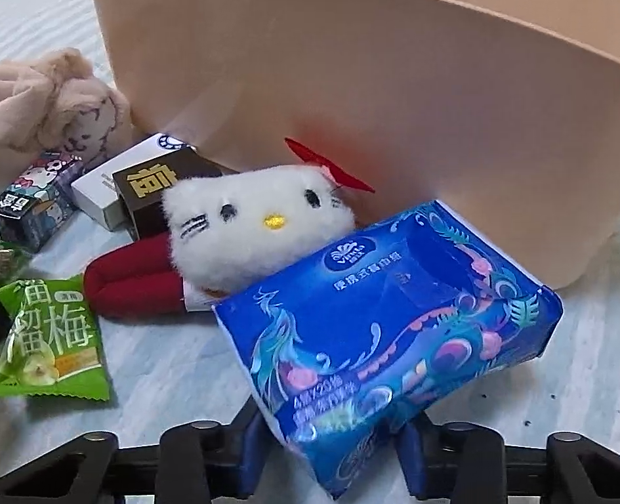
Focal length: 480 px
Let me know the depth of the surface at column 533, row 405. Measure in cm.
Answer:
About 17 cm
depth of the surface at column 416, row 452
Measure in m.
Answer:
About 0.10 m
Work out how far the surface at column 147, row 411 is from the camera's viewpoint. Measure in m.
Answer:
About 0.16 m
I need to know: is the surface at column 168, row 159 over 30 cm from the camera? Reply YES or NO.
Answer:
NO
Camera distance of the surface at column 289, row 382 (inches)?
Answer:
About 4 in
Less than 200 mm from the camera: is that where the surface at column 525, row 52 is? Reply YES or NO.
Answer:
YES
